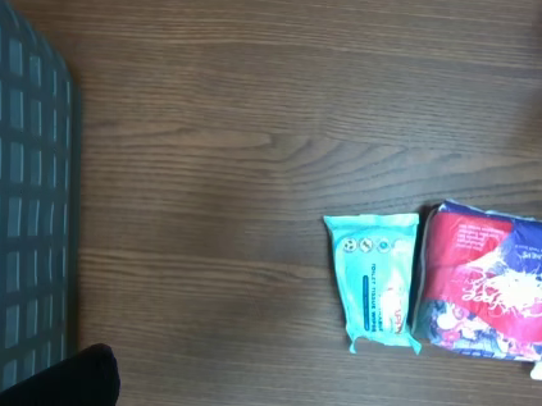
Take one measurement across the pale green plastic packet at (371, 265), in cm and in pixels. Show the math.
Physical size ≈ 11.3 cm
Opposite edges: (371, 216), (373, 340)
Apparent size = √((373 − 371)² + (340 − 216)²) = 124 px
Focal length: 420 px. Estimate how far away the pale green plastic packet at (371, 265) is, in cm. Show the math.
Distance from the camera = focal length × physical size / apparent size = 420 × 11.3 / 124 = 38.3 cm
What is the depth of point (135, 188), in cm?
39.5
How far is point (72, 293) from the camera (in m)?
0.38
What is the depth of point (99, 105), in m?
0.40
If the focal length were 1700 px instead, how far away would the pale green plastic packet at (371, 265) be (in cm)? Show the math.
Distance from the camera = focal length × physical size / apparent size = 1700 × 11.3 / 124 = 154.9 cm
